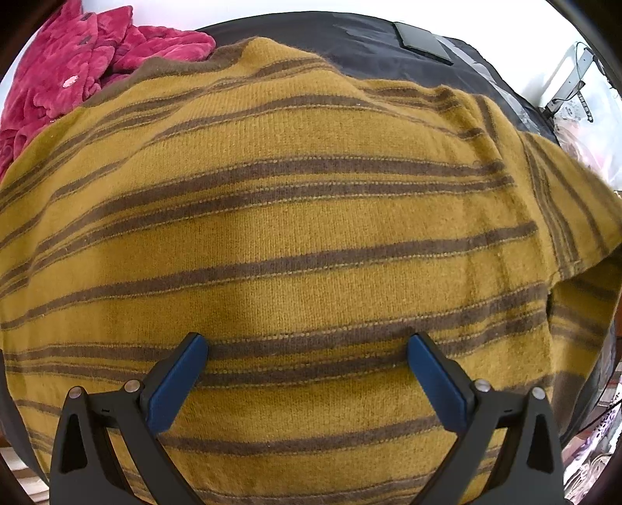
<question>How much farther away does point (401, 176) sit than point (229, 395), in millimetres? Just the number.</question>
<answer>21</answer>
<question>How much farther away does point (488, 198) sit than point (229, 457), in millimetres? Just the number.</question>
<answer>30</answer>
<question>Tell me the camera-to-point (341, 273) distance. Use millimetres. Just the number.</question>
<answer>113</answer>
